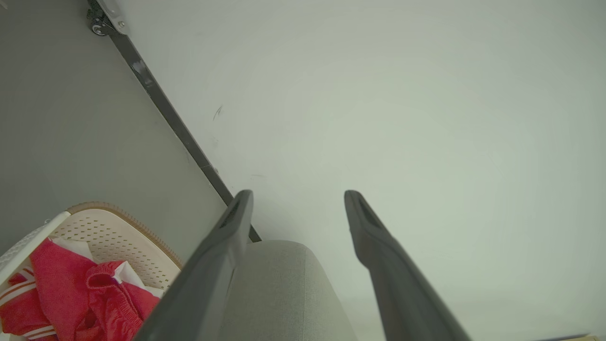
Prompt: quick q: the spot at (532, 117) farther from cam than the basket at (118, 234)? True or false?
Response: true

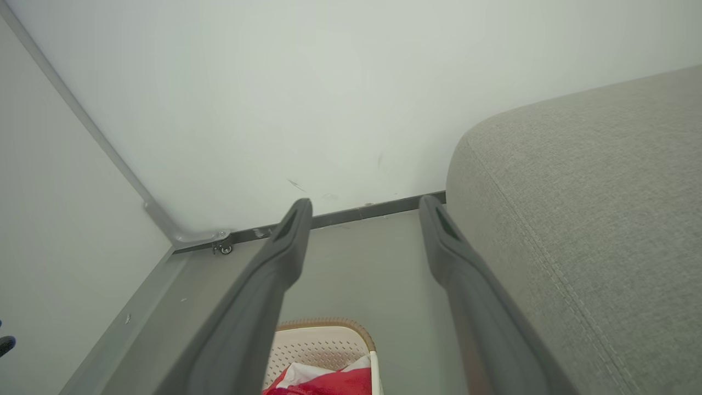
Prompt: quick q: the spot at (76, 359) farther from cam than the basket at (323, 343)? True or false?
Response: true

